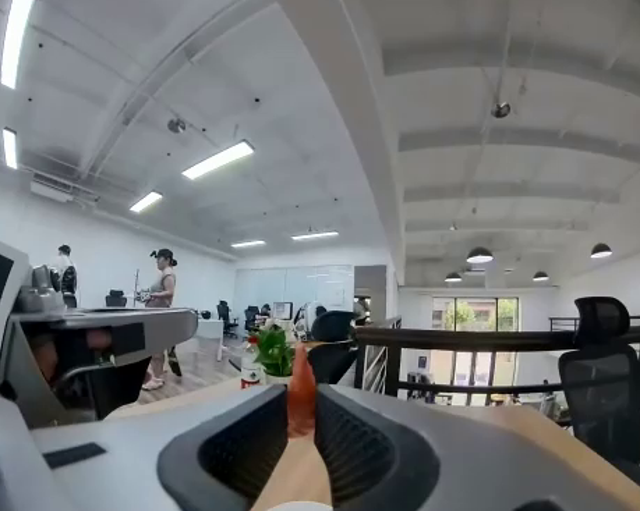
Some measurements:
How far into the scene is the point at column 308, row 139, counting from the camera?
Close to 3.34 meters.
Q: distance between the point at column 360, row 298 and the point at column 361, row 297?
Estimated: 0.06 meters.
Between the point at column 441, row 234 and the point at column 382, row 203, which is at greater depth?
The point at column 441, row 234 is further away.
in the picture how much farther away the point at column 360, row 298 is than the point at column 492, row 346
Something like 5.36 meters.
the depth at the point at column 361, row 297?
Roughly 6.10 meters.
